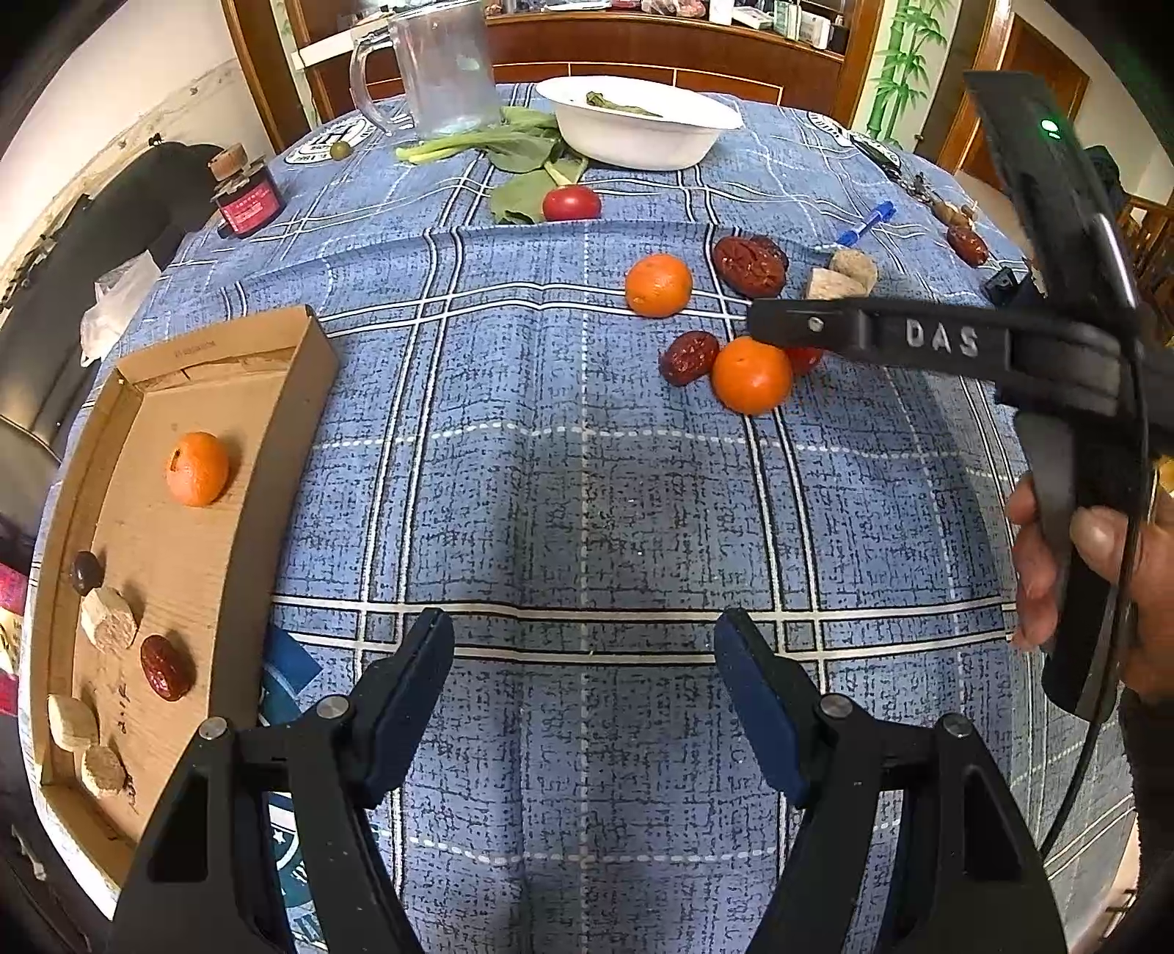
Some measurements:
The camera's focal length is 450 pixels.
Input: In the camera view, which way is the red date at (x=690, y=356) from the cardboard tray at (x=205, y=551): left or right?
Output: right
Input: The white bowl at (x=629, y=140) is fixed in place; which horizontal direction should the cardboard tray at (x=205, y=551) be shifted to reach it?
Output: right
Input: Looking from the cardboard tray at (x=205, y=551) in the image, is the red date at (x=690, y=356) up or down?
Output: up
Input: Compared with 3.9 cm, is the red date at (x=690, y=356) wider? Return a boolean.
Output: false
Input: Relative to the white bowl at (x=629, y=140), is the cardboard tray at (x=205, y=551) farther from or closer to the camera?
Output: closer
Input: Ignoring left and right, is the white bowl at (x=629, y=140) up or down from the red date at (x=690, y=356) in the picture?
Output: up
